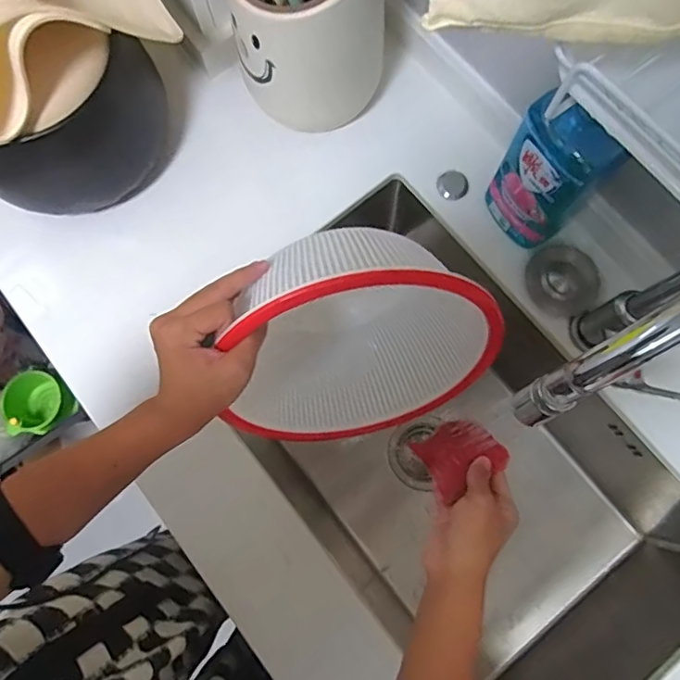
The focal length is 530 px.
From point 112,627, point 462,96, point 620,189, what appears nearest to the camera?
point 112,627

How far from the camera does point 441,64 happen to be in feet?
2.139

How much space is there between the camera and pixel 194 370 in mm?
388

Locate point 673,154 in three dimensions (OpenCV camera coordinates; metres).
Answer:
(0.161, -0.090, 0.257)

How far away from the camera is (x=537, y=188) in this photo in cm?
52.2

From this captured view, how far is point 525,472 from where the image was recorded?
2.712ft

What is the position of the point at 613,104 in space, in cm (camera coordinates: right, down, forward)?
(13.4, -11.6, 26.0)

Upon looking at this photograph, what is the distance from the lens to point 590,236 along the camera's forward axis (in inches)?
24.04

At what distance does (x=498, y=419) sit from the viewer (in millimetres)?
829

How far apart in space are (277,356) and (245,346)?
0.585 ft

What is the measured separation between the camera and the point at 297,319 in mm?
565

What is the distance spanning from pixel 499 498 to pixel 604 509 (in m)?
0.387

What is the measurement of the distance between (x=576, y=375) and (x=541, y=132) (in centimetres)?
28.1

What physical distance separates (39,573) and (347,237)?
0.339 metres

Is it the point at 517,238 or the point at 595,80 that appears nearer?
the point at 595,80

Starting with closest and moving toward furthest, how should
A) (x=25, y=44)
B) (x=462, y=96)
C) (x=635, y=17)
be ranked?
(x=635, y=17), (x=25, y=44), (x=462, y=96)

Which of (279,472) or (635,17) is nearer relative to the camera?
(635,17)

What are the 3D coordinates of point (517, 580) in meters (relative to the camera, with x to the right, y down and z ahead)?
(0.261, 0.353, 0.780)

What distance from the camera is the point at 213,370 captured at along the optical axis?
1.280ft

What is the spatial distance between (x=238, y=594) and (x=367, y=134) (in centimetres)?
58.1

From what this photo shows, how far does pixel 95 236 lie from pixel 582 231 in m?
0.594

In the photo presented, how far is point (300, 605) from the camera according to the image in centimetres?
57.5

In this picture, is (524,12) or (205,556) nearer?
(524,12)
